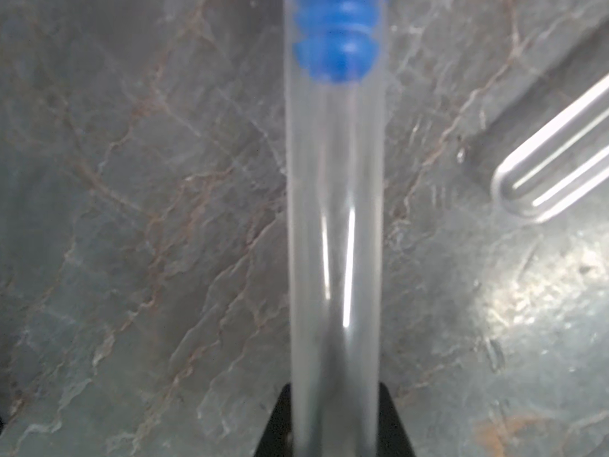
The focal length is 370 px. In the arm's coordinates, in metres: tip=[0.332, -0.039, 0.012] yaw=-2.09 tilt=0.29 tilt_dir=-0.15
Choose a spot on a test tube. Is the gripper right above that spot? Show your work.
Test tube: pixel (568, 143)
Where the gripper would land: (334, 400)
Offset right in the picture ≈ 0.049 m
Offset up in the picture ≈ 0.064 m
Picture right, in the arm's axes = (cos(yaw), sin(yaw)) = (cos(-2.09), sin(-2.09)) = (-0.496, -0.868)
Picture up, in the arm's axes = (-sin(yaw), cos(yaw)) = (0.868, -0.496)
Move = offset right · picture right + offset up · picture up = 0.049 · (-0.496, -0.868) + 0.064 · (0.868, -0.496) = (0.031, -0.074) m
Goal = tip + move = (0.332, -0.039) + (0.031, -0.074) = (0.363, -0.113) m
Length of the move = √(0.031² + (-0.074)²) = 0.080 m
Lined up (within 0.02 m)? 0.080 ≥ 0.02, so no
